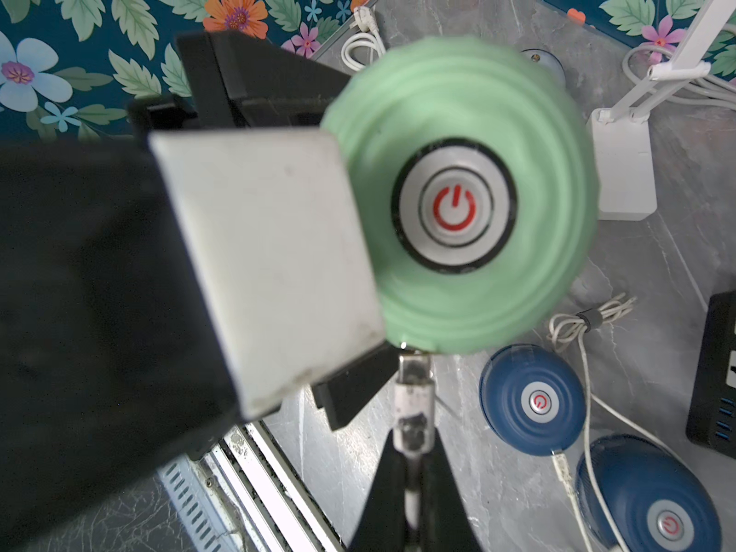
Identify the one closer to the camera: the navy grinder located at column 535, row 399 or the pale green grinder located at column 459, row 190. The pale green grinder is closest.
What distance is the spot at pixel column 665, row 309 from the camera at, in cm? I'd estimate 32.0 centimetres.
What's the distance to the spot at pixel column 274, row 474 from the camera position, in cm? The spot at pixel column 274, row 474 sits about 40.4 centimetres away.
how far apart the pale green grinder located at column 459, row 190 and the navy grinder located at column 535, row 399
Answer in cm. I get 23.9 centimetres.
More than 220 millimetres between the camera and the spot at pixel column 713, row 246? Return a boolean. True
